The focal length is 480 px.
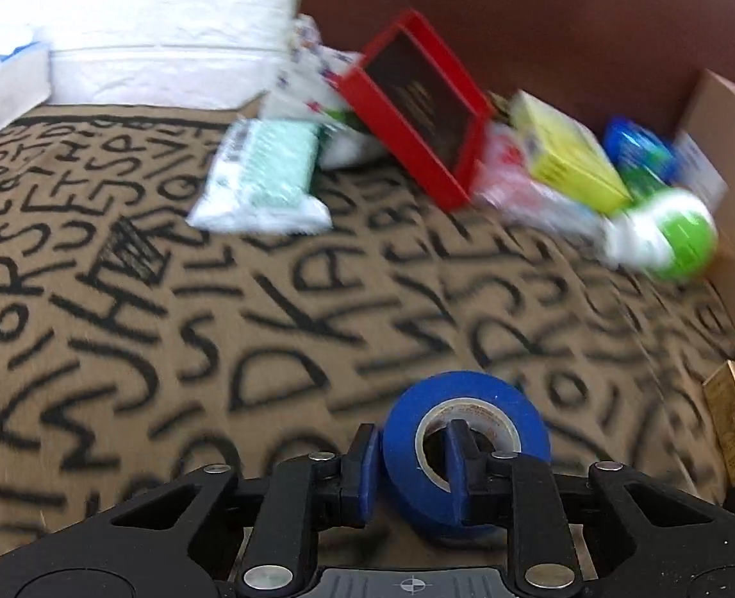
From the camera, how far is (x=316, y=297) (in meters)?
0.214

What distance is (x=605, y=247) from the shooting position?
0.262 meters

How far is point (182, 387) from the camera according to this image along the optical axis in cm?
17.3

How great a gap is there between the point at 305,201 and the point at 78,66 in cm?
32.5

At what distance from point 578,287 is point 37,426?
0.871ft

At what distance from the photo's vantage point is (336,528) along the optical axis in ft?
0.469

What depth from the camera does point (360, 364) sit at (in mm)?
192

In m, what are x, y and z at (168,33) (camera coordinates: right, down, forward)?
(-0.174, -0.227, 0.340)

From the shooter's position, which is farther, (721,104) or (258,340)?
(721,104)

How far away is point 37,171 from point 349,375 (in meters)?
0.255

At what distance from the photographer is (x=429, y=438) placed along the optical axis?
145mm

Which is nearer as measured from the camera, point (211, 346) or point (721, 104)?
point (211, 346)

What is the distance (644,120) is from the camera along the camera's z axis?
0.342m

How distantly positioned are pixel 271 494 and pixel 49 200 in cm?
25.4

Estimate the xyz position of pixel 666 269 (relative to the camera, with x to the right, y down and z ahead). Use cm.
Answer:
(18.0, -2.0, 24.9)

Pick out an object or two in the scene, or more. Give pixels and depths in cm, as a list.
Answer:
- white wipes pack (262, 176): 22.9 cm

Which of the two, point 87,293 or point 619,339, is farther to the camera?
point 619,339

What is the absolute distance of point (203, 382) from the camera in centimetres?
17.6
